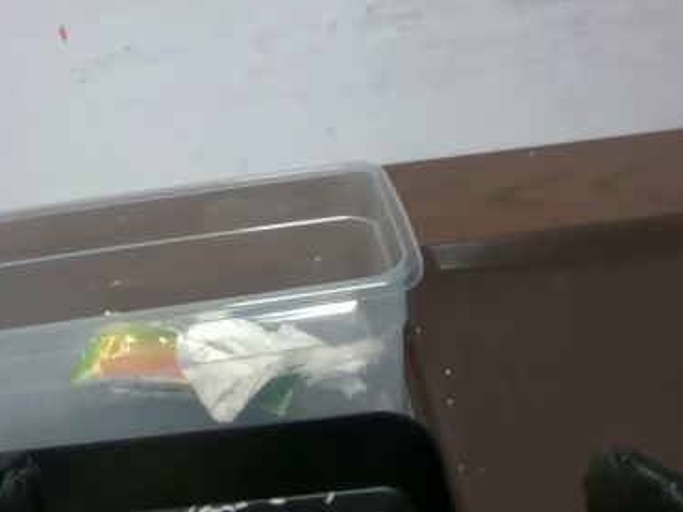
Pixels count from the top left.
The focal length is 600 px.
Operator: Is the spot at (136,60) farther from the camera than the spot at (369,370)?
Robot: yes
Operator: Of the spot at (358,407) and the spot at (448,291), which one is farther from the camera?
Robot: the spot at (448,291)
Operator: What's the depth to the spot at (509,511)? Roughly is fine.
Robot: 10 inches
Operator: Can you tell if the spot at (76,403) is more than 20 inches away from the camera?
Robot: no
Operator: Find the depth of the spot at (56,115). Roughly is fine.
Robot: 22 inches
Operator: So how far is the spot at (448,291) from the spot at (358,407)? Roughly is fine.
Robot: 6 inches
